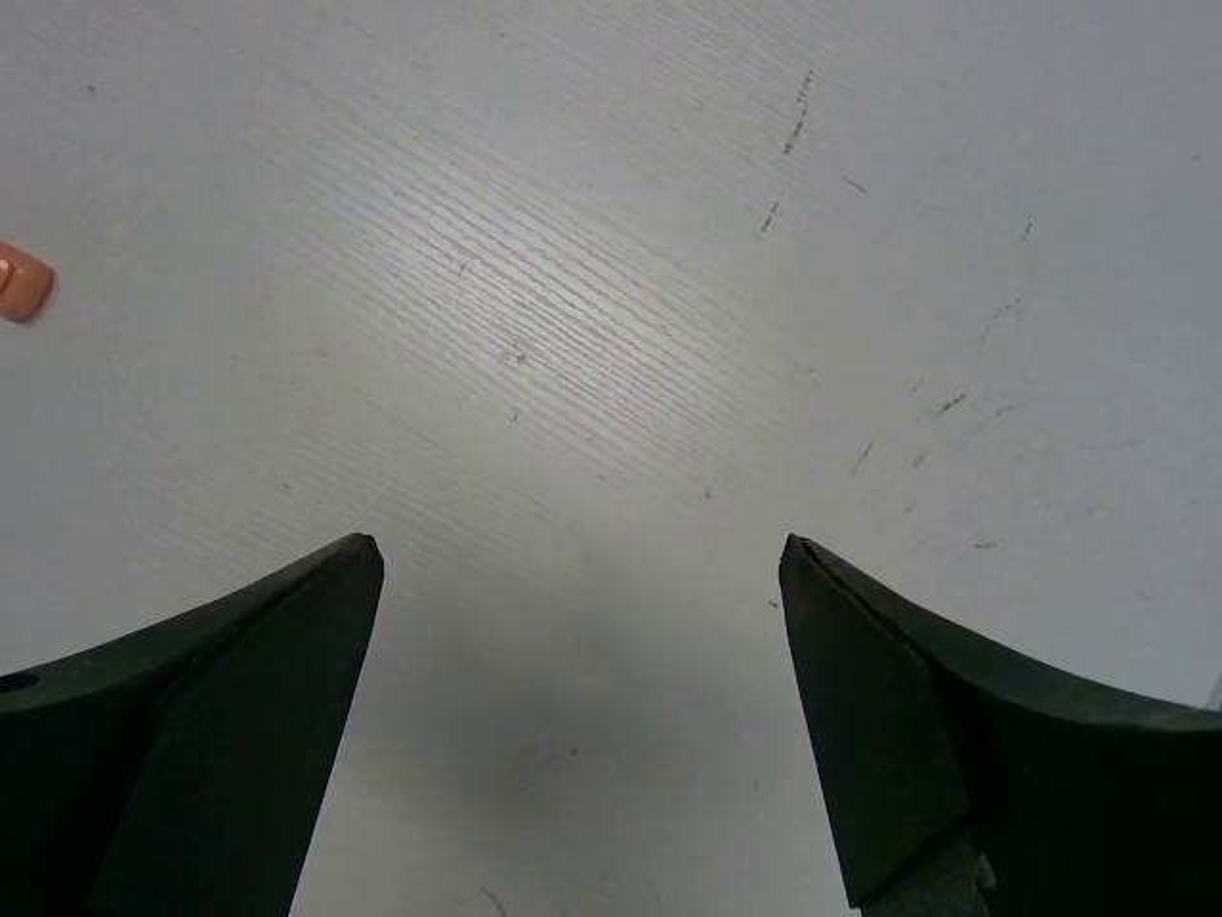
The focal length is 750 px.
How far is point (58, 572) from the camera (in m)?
0.278
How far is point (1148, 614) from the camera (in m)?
0.316
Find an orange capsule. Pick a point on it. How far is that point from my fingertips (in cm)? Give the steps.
Where the fingertips would meet: at (579, 553), depth ≈ 14.9 cm
Orange capsule: at (27, 277), depth ≈ 26.6 cm
Forward = object depth - fingertip depth = 26.6 - 14.9 = 11.7 cm
Right of the fingertips ≈ -20.4 cm
Down from the fingertips ≈ -8.6 cm
Straight-line distance = sqrt(forward^2 + right^2 + down^2) = sqrt(11.7^2 + (-20.4)^2 + (-8.6)^2) = 25.0 cm
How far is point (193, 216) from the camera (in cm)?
28.0
